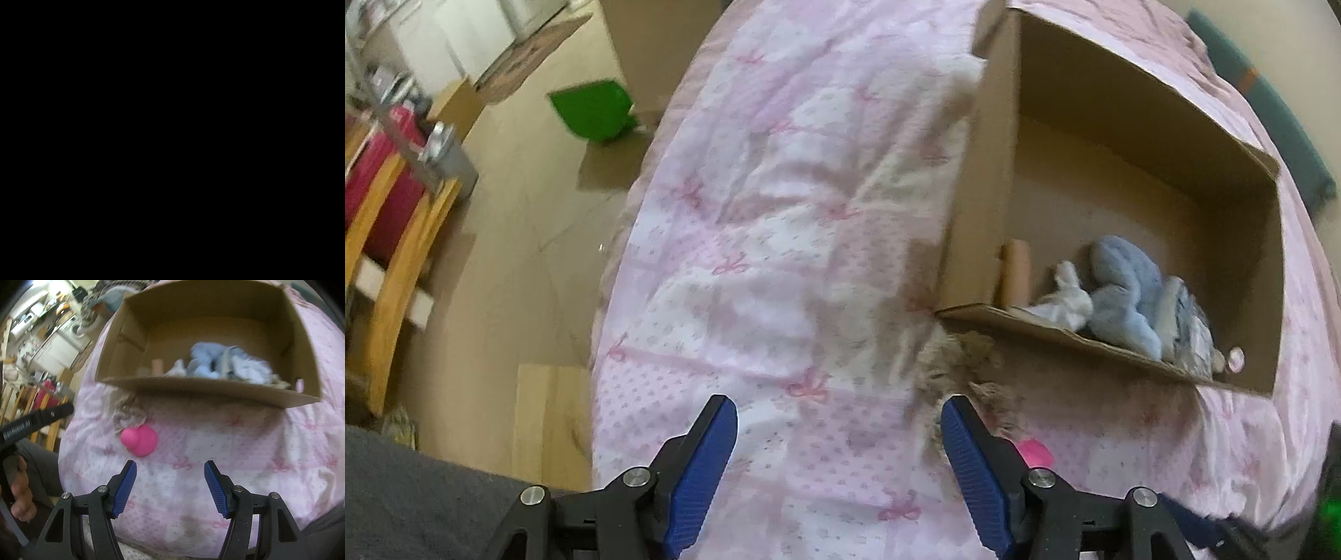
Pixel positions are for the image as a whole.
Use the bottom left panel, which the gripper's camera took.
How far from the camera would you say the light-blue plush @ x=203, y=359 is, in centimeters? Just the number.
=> 16.7
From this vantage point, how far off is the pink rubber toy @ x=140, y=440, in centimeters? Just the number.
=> 17.0
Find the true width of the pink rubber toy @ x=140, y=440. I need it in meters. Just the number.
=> 0.046
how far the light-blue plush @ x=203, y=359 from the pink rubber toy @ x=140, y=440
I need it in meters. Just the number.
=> 0.143
